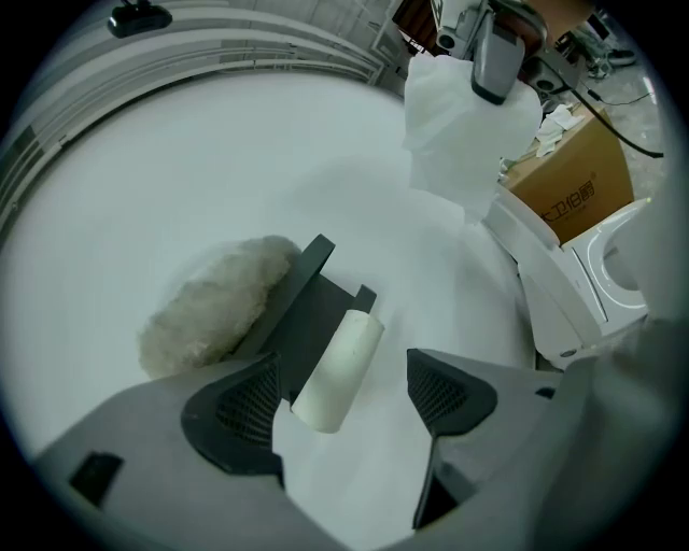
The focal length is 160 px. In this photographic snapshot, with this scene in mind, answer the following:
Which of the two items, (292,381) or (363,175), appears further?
(363,175)

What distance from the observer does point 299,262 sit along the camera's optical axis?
0.464 ft

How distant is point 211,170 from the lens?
229 millimetres

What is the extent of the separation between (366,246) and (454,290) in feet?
0.79

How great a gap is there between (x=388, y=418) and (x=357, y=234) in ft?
1.02

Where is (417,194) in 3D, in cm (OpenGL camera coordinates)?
(21.0, 23.6, -43.6)

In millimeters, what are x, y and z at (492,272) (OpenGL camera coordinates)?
(509, 0, -456)

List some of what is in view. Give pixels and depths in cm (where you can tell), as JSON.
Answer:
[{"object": "spent cardboard tube", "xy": [337, 366]}, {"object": "wall holder", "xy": [305, 307], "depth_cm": 21.7}]

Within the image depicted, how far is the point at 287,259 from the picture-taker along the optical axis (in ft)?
0.45

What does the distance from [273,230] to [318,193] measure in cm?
12.2

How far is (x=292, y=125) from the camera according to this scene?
0.36 metres

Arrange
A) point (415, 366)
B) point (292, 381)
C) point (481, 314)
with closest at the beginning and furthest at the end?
point (415, 366), point (292, 381), point (481, 314)

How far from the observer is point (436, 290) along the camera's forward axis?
31.7cm

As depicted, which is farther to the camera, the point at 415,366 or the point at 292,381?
the point at 292,381

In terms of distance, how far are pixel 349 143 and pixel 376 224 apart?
1.027 feet

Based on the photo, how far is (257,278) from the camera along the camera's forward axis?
0.11 meters

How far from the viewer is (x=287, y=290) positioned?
12.7 cm

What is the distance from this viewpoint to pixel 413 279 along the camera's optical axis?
0.995 feet
